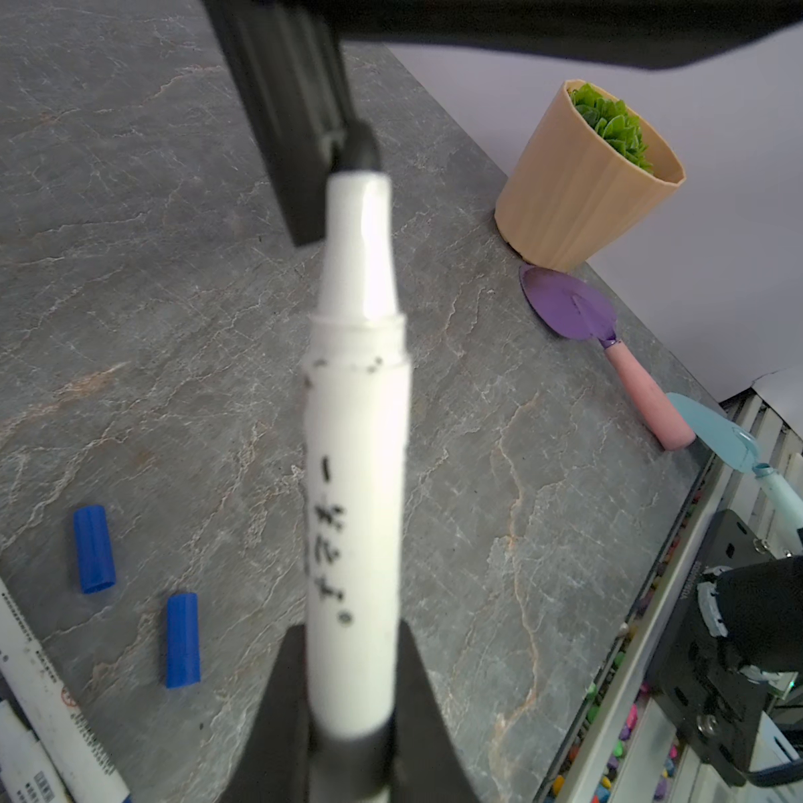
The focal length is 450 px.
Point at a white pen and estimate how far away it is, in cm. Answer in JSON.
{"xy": [357, 369], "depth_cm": 5.0}
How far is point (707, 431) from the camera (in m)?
0.416
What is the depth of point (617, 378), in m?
0.431
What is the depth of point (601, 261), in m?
0.557
